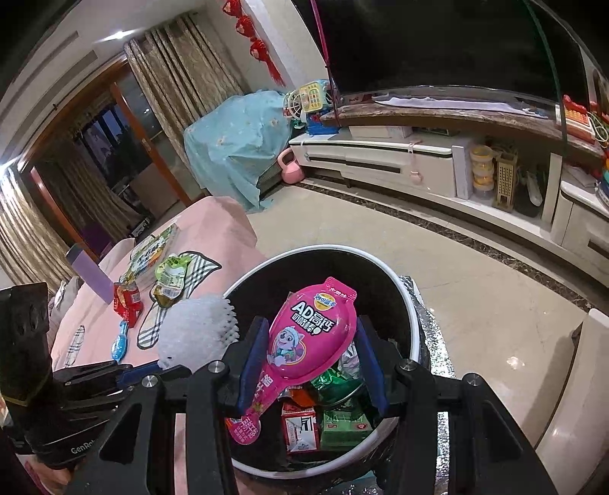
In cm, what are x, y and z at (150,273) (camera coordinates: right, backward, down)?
(-31.8, -39.7, 2.4)

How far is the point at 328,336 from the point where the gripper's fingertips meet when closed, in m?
0.026

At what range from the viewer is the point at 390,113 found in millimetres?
720

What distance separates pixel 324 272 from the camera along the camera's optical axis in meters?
0.230

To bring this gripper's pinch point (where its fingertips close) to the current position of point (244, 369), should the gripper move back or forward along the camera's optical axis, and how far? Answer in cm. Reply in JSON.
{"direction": "back", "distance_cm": 5.3}

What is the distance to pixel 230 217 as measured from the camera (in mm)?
551

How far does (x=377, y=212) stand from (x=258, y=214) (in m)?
0.828

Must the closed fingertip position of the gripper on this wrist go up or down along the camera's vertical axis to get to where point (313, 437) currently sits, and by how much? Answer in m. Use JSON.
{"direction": "down", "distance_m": 0.128}

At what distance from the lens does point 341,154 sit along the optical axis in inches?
43.75

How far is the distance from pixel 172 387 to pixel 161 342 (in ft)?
0.376

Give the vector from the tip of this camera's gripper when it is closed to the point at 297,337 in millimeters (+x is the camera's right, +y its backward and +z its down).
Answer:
(-6, 23, -1)

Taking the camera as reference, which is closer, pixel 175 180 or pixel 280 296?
pixel 280 296

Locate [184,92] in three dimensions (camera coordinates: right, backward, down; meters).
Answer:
(-1.199, -1.587, -1.631)

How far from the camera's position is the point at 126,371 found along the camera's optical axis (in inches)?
4.88

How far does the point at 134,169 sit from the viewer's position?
2.530 metres

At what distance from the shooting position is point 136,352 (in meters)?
0.275

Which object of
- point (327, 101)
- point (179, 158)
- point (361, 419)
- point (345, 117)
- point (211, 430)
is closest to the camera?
point (211, 430)

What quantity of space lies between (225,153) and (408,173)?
117.3cm

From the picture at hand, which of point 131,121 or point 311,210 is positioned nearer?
point 311,210

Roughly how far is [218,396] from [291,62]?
6.044ft

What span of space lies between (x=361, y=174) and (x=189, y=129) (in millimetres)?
1666

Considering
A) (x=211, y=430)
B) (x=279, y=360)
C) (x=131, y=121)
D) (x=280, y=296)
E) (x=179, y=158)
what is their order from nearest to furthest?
(x=211, y=430), (x=279, y=360), (x=280, y=296), (x=131, y=121), (x=179, y=158)

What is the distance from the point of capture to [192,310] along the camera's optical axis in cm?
16.4

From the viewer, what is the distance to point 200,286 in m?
0.304

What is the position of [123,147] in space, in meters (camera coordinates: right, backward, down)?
(-2.662, -2.284, -1.639)

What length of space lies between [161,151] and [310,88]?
5.947 feet

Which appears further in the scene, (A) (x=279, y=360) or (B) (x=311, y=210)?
(B) (x=311, y=210)
